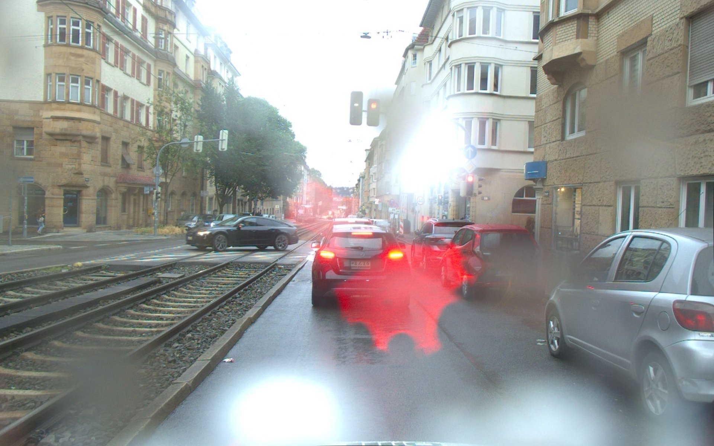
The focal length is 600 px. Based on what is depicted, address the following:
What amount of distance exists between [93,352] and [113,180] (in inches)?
1460

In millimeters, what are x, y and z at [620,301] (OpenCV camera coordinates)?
(2331, 715, 5444)

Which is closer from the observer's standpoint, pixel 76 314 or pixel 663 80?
pixel 76 314

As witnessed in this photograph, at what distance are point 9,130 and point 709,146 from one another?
37626 millimetres

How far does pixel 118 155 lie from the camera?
4222 cm

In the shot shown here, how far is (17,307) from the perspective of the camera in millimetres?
9623

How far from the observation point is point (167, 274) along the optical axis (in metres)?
15.6

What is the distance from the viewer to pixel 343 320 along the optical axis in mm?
10167

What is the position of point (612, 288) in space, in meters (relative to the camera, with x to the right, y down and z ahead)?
(2.34, 0.62, 5.62)

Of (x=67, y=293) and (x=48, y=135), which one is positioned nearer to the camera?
(x=67, y=293)

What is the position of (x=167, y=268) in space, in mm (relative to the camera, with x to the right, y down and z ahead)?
(-5738, 1360, 17628)

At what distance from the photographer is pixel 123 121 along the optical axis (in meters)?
42.9

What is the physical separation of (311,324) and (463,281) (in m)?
4.56

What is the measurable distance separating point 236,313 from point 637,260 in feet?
20.6

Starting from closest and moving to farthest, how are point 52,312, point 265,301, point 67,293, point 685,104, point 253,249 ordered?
1. point 52,312
2. point 265,301
3. point 67,293
4. point 685,104
5. point 253,249

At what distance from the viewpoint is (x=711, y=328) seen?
434 centimetres

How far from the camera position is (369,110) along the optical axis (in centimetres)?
2459

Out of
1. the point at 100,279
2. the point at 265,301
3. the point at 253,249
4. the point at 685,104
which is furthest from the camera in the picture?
the point at 253,249

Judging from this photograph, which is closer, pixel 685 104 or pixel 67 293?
pixel 67 293

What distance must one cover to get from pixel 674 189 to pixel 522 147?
25052mm

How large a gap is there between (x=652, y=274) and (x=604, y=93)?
12122mm

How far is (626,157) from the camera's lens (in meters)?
15.0

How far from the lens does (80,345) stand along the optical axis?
7.61 meters
